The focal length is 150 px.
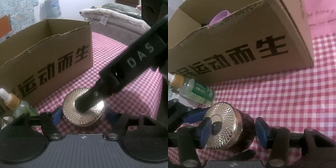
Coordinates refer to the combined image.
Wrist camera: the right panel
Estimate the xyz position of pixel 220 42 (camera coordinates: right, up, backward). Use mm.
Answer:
(-32, 43, -145)

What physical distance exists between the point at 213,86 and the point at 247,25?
16.2 cm

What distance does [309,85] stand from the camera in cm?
15.9

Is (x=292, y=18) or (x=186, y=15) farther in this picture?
(x=186, y=15)

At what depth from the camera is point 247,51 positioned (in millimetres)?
157

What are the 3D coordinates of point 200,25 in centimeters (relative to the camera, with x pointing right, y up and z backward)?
(-14.8, 17.5, -39.3)

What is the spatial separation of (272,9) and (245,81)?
5.18 inches

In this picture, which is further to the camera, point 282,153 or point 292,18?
point 292,18

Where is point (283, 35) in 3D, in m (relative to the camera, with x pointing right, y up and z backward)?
(0.029, 0.043, -0.126)

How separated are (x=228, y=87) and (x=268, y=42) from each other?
12.0cm

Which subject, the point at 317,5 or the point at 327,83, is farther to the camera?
the point at 317,5

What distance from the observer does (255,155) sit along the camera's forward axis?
5.90 inches

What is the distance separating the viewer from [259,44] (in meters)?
0.14

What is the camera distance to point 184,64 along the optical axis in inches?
7.94

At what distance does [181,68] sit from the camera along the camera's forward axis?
215 millimetres

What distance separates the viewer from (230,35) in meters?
0.13

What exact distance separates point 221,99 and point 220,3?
244mm

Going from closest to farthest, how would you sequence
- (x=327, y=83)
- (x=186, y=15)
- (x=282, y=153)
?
(x=282, y=153) < (x=327, y=83) < (x=186, y=15)

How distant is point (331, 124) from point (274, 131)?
74 mm

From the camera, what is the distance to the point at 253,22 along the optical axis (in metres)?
0.12

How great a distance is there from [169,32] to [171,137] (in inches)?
12.89

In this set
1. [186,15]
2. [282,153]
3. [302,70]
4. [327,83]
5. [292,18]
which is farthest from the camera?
[186,15]

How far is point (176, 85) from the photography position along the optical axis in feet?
0.64
